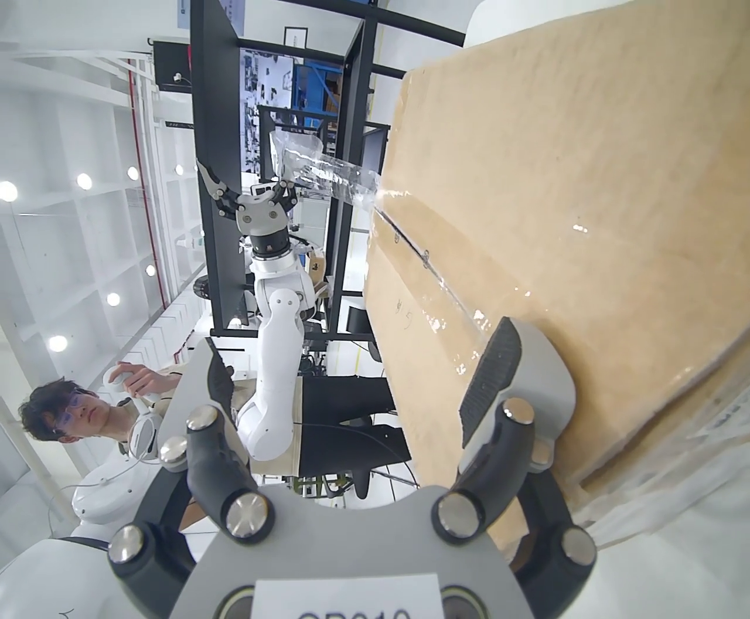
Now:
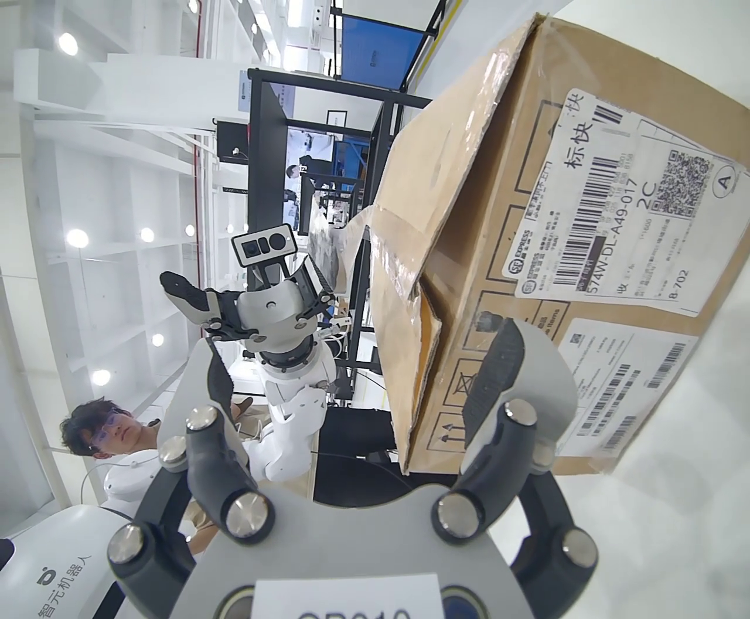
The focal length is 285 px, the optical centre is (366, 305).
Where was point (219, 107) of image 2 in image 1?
[155, 25]
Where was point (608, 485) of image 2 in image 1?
[654, 538]
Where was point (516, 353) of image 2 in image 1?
on the gripper
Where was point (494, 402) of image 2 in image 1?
on the gripper
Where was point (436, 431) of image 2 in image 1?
hidden
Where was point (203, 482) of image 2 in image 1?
on the gripper
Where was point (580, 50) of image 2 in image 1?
out of view
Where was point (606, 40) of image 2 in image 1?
out of view
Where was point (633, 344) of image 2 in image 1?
out of view
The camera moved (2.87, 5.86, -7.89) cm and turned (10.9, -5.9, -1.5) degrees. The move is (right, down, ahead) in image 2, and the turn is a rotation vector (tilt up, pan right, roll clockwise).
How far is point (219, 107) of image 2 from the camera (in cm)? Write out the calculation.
In image 1: (155, 25)
Lens distortion: too large to triangulate
Depth by eye ≈ 325.0 cm
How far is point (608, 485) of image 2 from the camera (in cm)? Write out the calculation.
In image 1: (654, 538)
Lens distortion: too large to triangulate
Depth by eye ≈ 19.3 cm
